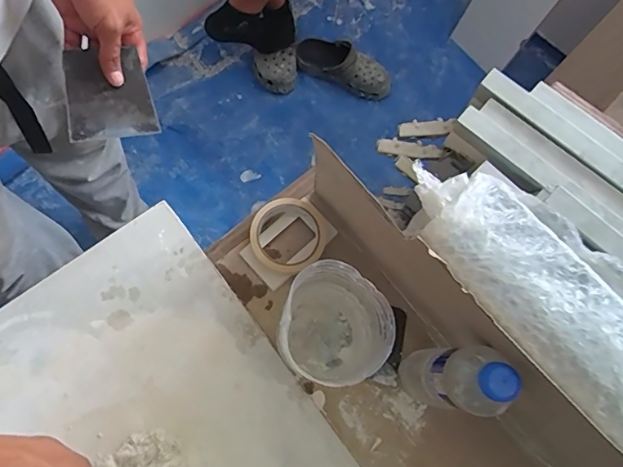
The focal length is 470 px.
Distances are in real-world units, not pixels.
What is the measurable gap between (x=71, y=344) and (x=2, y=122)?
0.285 meters

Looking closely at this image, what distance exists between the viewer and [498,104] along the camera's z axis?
1.552ft

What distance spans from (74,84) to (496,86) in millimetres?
451

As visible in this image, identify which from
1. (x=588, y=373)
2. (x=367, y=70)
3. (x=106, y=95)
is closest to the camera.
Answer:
(x=588, y=373)

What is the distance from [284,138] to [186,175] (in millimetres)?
277

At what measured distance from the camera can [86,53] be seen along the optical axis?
1.731ft

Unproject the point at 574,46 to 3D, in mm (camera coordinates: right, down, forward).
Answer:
(695, -497, 1280)

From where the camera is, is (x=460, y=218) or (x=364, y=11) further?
(x=364, y=11)

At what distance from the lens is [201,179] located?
1204mm

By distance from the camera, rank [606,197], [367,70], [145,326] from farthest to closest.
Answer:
[367,70] → [145,326] → [606,197]

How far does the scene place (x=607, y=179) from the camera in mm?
457

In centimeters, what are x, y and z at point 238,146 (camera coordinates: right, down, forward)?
(-19.3, -22.9, 122.4)

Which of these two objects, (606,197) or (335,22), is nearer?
(606,197)

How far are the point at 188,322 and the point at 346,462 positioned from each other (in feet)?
0.846

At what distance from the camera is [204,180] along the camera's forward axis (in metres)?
1.203

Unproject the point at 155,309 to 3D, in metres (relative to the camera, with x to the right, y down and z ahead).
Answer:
(-0.202, 0.099, 0.594)

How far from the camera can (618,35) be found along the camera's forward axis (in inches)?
45.86

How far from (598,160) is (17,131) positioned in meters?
0.658

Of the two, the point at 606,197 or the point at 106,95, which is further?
the point at 106,95

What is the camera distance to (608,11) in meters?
1.137

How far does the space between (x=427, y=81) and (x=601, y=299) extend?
3.628ft

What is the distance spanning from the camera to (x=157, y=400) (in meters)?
0.564

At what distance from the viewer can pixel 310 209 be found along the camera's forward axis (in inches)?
24.86
